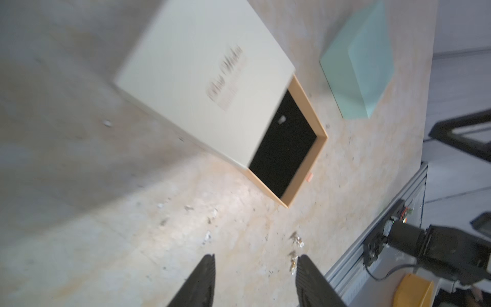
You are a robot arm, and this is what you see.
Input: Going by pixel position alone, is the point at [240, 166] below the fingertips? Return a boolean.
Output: False.
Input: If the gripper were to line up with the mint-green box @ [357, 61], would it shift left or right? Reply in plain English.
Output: The mint-green box @ [357, 61] is positioned to the gripper's right.
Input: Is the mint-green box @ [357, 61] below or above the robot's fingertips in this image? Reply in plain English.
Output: In the image, the mint-green box @ [357, 61] is above the robot's fingertips.
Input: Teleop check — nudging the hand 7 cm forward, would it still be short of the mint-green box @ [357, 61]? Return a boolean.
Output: true
